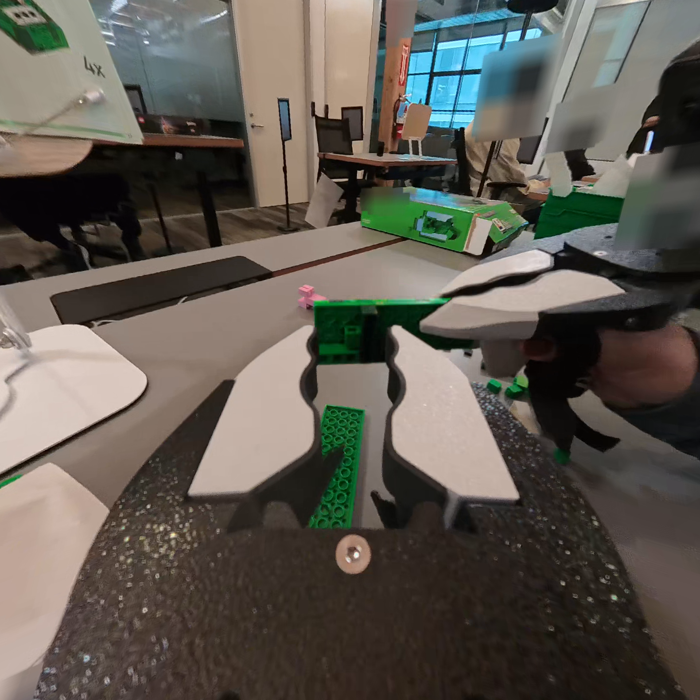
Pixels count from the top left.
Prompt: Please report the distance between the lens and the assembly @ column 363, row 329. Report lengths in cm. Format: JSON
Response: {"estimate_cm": 15.4}

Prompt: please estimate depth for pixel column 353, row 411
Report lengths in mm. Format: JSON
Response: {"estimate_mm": 233}

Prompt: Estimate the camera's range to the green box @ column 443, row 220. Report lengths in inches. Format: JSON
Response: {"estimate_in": 23.3}

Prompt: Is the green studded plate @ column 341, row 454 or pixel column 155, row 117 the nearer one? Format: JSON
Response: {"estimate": "green studded plate @ column 341, row 454"}

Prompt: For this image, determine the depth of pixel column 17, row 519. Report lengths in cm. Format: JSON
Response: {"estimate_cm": 14.2}

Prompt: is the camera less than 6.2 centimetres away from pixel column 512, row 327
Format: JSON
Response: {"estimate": false}

